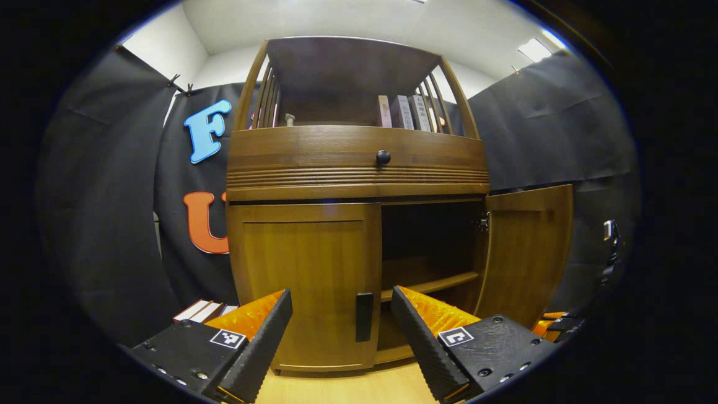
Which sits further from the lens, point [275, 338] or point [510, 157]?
Point [510, 157].
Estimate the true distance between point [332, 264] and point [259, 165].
~22.1 cm.
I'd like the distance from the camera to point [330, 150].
~31.6 cm.
